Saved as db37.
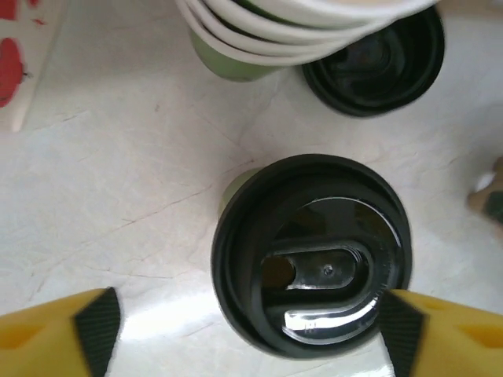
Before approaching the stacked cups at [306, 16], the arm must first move 1.4 cm to the right and 7.8 cm up.
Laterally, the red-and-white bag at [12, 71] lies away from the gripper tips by 13.1 cm to the left.
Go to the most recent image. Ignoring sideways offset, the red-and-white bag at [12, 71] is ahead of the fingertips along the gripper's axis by 11.5 cm.
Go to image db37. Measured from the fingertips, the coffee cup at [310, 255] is 3.6 cm away.
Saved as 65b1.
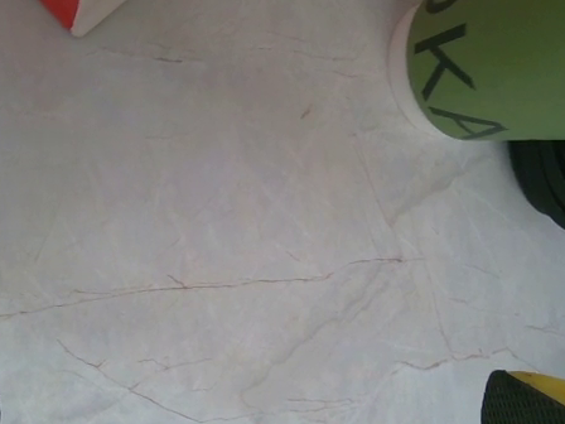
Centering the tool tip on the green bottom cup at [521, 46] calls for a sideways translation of 8.4 cm to the right.
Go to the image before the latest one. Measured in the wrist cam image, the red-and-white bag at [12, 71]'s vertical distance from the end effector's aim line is 5.7 cm up.
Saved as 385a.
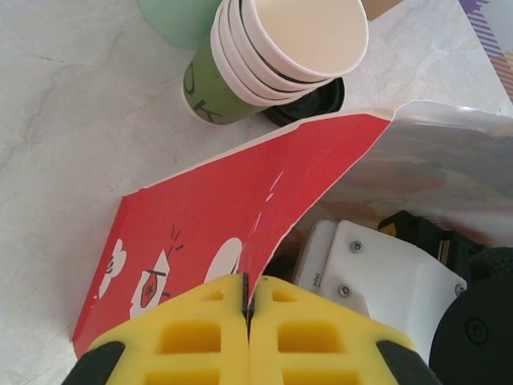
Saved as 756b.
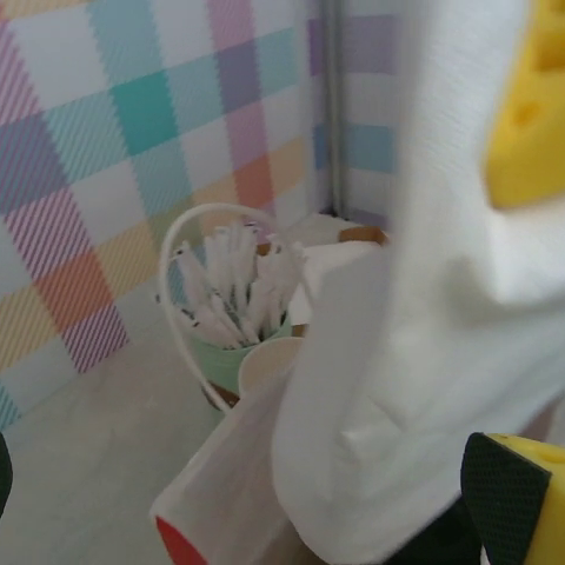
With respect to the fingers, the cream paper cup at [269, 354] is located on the right.
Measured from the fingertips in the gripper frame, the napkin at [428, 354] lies 5.1 cm to the right, 0.2 cm up and 3.3 cm forward.
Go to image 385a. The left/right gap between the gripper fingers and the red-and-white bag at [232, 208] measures 0.5 cm to the left.
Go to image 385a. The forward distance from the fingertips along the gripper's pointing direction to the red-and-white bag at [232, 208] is 3.1 cm.
